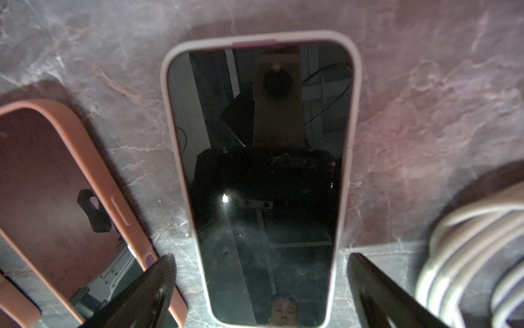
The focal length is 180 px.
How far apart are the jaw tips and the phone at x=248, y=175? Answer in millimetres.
46 millimetres

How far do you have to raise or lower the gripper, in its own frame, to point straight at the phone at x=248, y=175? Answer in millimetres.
up by 45 millimetres

